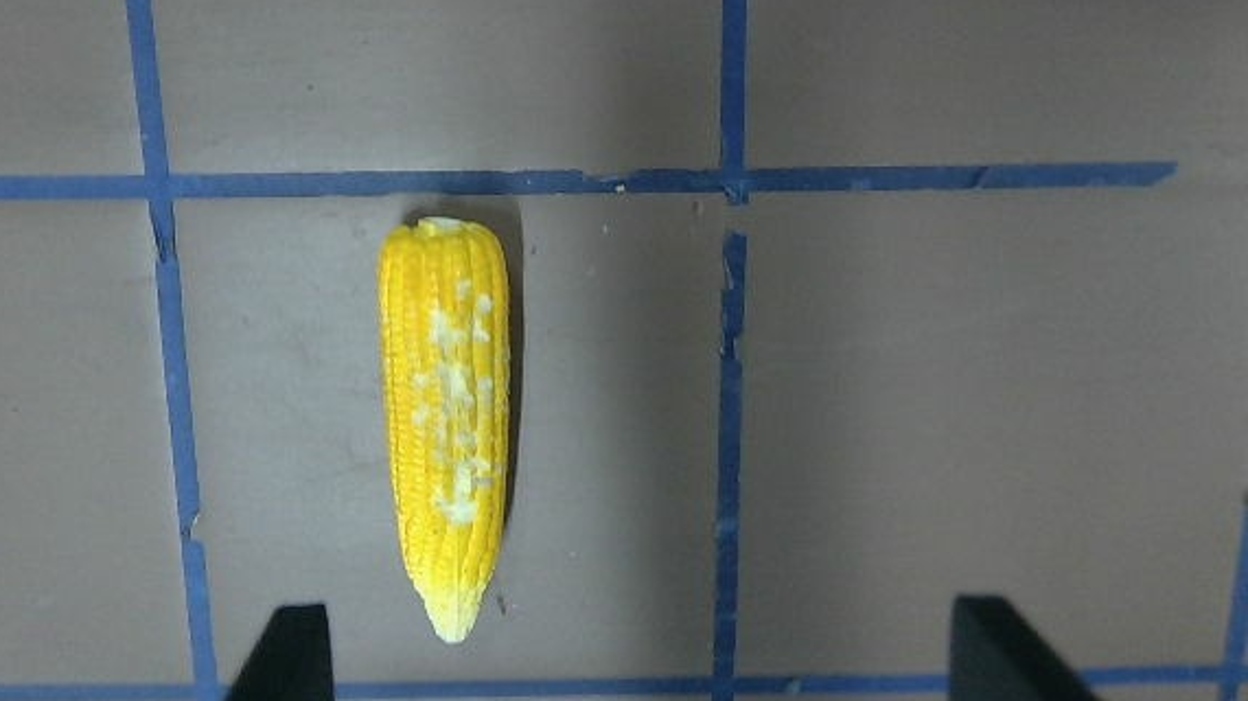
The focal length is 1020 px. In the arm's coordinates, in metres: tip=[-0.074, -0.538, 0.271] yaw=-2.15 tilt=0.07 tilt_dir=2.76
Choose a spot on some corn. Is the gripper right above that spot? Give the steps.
Corn: at (443, 281)
Spot straight below the gripper: (577, 276)
Gap right in the picture ≈ -0.053 m
Gap up in the picture ≈ 0.007 m
Picture right, in the arm's axes = (cos(yaw), sin(yaw)) = (cos(-2.15), sin(-2.15)) = (-0.547, -0.837)
Picture up, in the arm's axes = (-sin(yaw), cos(yaw)) = (0.837, -0.547)
Move = gap right × picture right + gap up × picture up = -0.053 × (-0.547, -0.837) + 0.007 × (0.837, -0.547) = (0.035, 0.041) m
New position = tip + move = (-0.074, -0.538) + (0.035, 0.041) = (-0.039, -0.497) m
Distance to move = √(0.035² + 0.041²) = 0.054 m
Lined up (within 0.02 m)? 0.054 ≥ 0.02, so no
